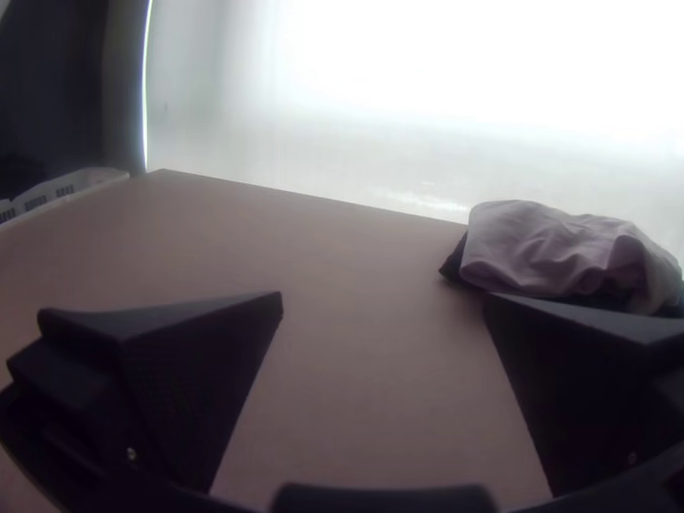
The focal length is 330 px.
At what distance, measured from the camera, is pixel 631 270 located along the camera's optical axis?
0.747 ft

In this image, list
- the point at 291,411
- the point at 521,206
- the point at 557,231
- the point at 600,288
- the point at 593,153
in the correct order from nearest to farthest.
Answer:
the point at 291,411
the point at 600,288
the point at 557,231
the point at 521,206
the point at 593,153

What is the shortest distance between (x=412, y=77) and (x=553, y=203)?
39.2 cm

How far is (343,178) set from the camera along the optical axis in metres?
0.748

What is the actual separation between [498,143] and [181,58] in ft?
3.299

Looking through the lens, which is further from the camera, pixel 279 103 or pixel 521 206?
pixel 279 103

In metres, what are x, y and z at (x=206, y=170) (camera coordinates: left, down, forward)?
(0.441, -0.261, 0.958)

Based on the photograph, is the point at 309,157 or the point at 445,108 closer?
the point at 445,108

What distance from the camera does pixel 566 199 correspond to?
0.536m

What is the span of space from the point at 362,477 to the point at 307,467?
35 millimetres

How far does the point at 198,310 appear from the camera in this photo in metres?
0.071

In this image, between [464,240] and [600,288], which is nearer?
[600,288]

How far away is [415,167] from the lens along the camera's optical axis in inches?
25.95

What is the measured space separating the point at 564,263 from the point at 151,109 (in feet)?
4.468

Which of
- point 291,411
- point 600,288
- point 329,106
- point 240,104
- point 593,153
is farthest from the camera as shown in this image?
point 240,104

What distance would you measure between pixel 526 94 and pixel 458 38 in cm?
17.7

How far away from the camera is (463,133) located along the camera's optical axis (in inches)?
22.97

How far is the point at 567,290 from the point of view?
27.5cm

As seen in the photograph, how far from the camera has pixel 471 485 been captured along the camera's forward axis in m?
0.157

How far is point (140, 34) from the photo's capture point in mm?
928

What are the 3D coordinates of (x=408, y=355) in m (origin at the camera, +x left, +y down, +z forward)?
(-0.056, 0.088, 0.272)

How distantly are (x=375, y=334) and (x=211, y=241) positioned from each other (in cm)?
29.1

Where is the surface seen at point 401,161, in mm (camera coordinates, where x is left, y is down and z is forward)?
(-125, -203, 667)
